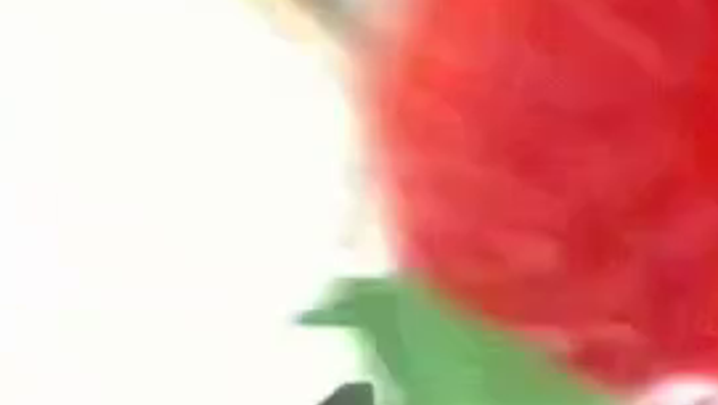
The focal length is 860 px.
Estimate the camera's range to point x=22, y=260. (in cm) 9.5 centimetres
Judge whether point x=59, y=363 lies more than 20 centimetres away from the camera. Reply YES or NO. NO
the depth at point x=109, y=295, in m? 0.104 metres
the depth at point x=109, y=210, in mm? 87 millimetres
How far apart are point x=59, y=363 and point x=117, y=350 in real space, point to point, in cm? 1.0 centimetres
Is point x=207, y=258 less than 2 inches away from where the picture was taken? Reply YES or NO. NO
